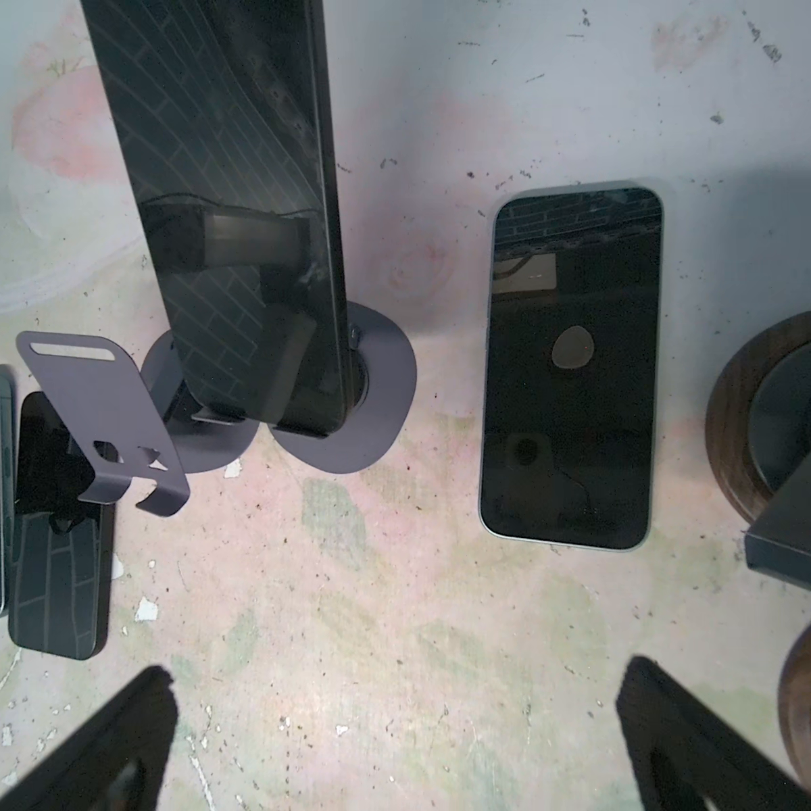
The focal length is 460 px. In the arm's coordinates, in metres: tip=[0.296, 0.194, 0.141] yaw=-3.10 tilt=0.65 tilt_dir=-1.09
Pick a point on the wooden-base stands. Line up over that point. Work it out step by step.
Wooden-base stands: at (728, 421)
Spot straight below the gripper: (469, 567)
Error right in the picture ≈ 0.107 m
Error up in the picture ≈ 0.061 m
Picture right, in the arm's axes = (cos(yaw), sin(yaw)) = (cos(-3.10), sin(-3.10)) = (-0.999, -0.042)
Picture up, in the arm's axes = (-sin(yaw), cos(yaw)) = (0.042, -0.999)
Move = error right × picture right + error up × picture up = 0.107 × (-0.999, -0.042) + 0.061 × (0.042, -0.999) = (-0.104, -0.065) m
New position = tip + move = (0.296, 0.194) + (-0.104, -0.065) = (0.192, 0.129) m
Length of the move = √((-0.104)² + (-0.065)²) = 0.123 m
Lined up before the move (within 0.02 m)? 0.123 ≥ 0.02, so no
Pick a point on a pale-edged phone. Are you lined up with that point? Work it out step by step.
Pale-edged phone: at (572, 372)
Spot straight below the gripper: (469, 567)
Error right in the picture ≈ 0.048 m
Error up in the picture ≈ 0.083 m
Picture right, in the arm's axes = (cos(yaw), sin(yaw)) = (cos(-3.10), sin(-3.10)) = (-0.999, -0.042)
Picture up, in the arm's axes = (-sin(yaw), cos(yaw)) = (0.042, -0.999)
Move = error right × picture right + error up × picture up = 0.048 × (-0.999, -0.042) + 0.083 × (0.042, -0.999) = (-0.044, -0.085) m
New position = tip + move = (0.296, 0.194) + (-0.044, -0.085) = (0.252, 0.109) m
Length of the move = √((-0.044)² + (-0.085)²) = 0.096 m
Lined up (within 0.02 m)? 0.096 ≥ 0.02, so no
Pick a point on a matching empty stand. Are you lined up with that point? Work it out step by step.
Matching empty stand: at (96, 407)
Spot straight below the gripper: (469, 567)
Error right in the picture ≈ -0.153 m
Error up in the picture ≈ 0.069 m
Picture right, in the arm's axes = (cos(yaw), sin(yaw)) = (cos(-3.10), sin(-3.10)) = (-0.999, -0.042)
Picture up, in the arm's axes = (-sin(yaw), cos(yaw)) = (0.042, -0.999)
Move = error right × picture right + error up × picture up = -0.153 × (-0.999, -0.042) + 0.069 × (0.042, -0.999) = (0.156, -0.063) m
New position = tip + move = (0.296, 0.194) + (0.156, -0.063) = (0.452, 0.131) m
Length of the move = √(0.156² + (-0.063)²) = 0.168 m
Lined up (within 0.02 m)? 0.168 ≥ 0.02, so no
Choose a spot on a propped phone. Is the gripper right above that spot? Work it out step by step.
Propped phone: at (236, 176)
Spot straight below the gripper: (469, 567)
Error right in the picture ≈ -0.048 m
Error up in the picture ≈ 0.121 m
Picture right, in the arm's axes = (cos(yaw), sin(yaw)) = (cos(-3.10), sin(-3.10)) = (-0.999, -0.042)
Picture up, in the arm's axes = (-sin(yaw), cos(yaw)) = (0.042, -0.999)
Move = error right × picture right + error up × picture up = -0.048 × (-0.999, -0.042) + 0.121 × (0.042, -0.999) = (0.053, -0.119) m
New position = tip + move = (0.296, 0.194) + (0.053, -0.119) = (0.349, 0.075) m
Length of the move = √(0.053² + (-0.119)²) = 0.130 m
Lined up (within 0.02 m)? 0.130 ≥ 0.02, so no
